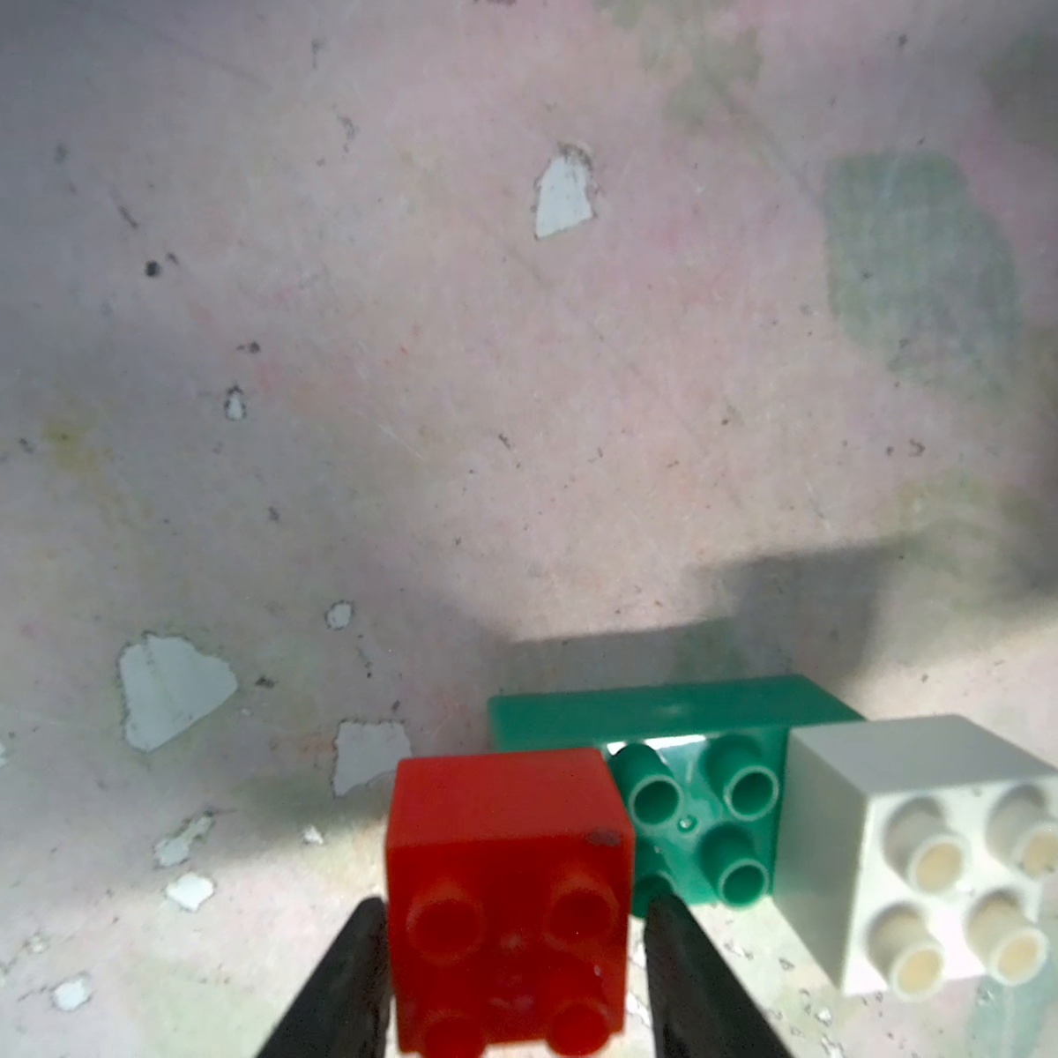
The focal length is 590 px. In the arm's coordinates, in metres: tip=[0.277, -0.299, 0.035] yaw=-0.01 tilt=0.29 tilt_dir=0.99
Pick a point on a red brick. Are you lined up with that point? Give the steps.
Red brick: pixel (510, 906)
Going straight down, the gripper lands at: (518, 901)
Gap right in the picture ≈ -0.004 m
Gap up in the picture ≈ 0.015 m
Picture right, in the arm's axes = (cos(yaw), sin(yaw)) = (cos(-0.01), sin(-0.01)) = (1.000, -0.010)
Picture up, in the arm's axes = (-sin(yaw), cos(yaw)) = (0.010, 1.000)
Move = gap right × picture right + gap up × picture up = -0.004 × (1.000, -0.010) + 0.015 × (0.010, 1.000) = (-0.004, 0.015) m
Goal = tip + move = (0.277, -0.299) + (-0.004, 0.015) = (0.273, -0.284) m
Distance to move = √((-0.004)² + 0.015²) = 0.016 m
Lined up (within 0.02 m)? 0.016 < 0.02, so yes
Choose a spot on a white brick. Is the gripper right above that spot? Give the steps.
White brick: pixel (927, 852)
Going straight down, the gripper lands at: (518, 901)
Gap right in the picture ≈ 0.052 m
Gap up in the picture ≈ 0.018 m
Picture right, in the arm's axes = (cos(yaw), sin(yaw)) = (cos(-0.01), sin(-0.01)) = (1.000, -0.010)
Picture up, in the arm's axes = (-sin(yaw), cos(yaw)) = (0.010, 1.000)
Move = gap right × picture right + gap up × picture up = 0.052 × (1.000, -0.010) + 0.018 × (0.010, 1.000) = (0.052, 0.017) m
Goal = tip + move = (0.277, -0.299) + (0.052, 0.017) = (0.329, -0.282) m
Distance to move = √(0.052² + 0.017²) = 0.055 m
Lined up (within 0.02 m)? 0.055 ≥ 0.02, so no
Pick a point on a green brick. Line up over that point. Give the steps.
Green brick: pixel (689, 796)
Going straight down, the gripper lands at: (518, 901)
Gap right in the picture ≈ 0.028 m
Gap up in the picture ≈ 0.015 m
Picture right, in the arm's axes = (cos(yaw), sin(yaw)) = (cos(-0.01), sin(-0.01)) = (1.000, -0.010)
Picture up, in the arm's axes = (-sin(yaw), cos(yaw)) = (0.010, 1.000)
Move = gap right × picture right + gap up × picture up = 0.028 × (1.000, -0.010) + 0.015 × (0.010, 1.000) = (0.028, 0.015) m
Goal = tip + move = (0.277, -0.299) + (0.028, 0.015) = (0.305, -0.284) m
Distance to move = √(0.028² + 0.015²) = 0.032 m
Lined up already (within 0.02 m)? 0.032 ≥ 0.02, so no
